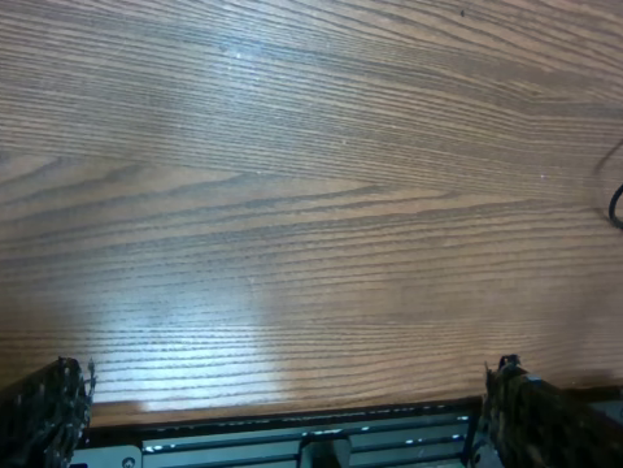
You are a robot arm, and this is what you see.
**What depth does the camera see the point at column 81, row 30 at, in millimetres? Answer in JSON.**
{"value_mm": 251}

**What's the distance between the point at column 428, row 384 and the point at column 357, row 124, in millimetres? Answer in JSON.**
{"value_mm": 258}

**I need to know: is the point at column 615, row 164 nearer the camera than the point at column 357, row 124 is? Answer in JSON.**
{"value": false}

**So how far away from us is the point at column 304, row 410 in this picture, in millimetres? Answer in JSON.**
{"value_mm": 375}

